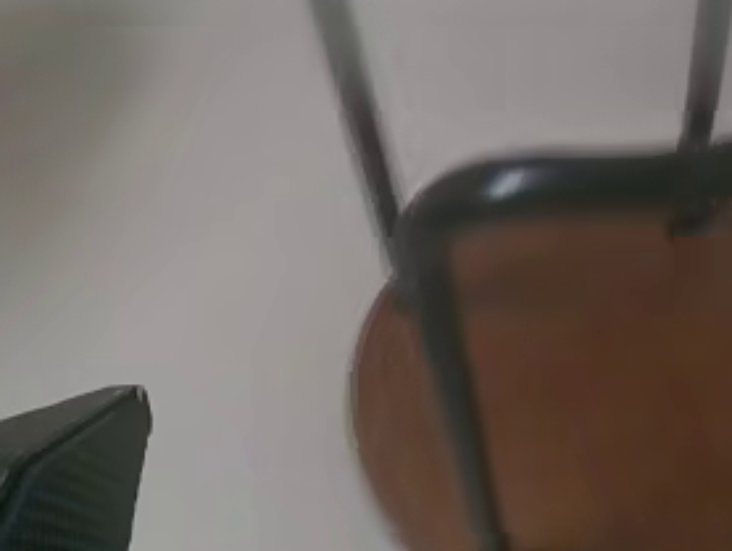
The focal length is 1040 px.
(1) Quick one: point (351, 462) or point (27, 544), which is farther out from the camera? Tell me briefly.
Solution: Point (351, 462) is further away.
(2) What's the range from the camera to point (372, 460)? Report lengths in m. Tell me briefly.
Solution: About 0.204 meters.
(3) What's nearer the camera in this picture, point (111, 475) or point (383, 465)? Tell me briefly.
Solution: Point (111, 475) is closer.
